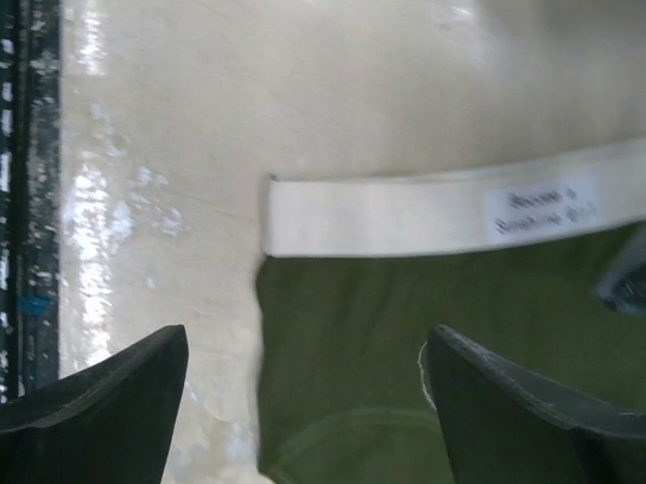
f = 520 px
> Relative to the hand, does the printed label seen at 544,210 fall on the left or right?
right
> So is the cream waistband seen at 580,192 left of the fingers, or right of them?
right
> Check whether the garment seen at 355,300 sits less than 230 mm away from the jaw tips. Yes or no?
yes
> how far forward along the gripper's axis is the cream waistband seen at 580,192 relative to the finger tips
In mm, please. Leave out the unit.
120
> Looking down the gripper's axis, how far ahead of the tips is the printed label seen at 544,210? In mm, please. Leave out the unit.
113
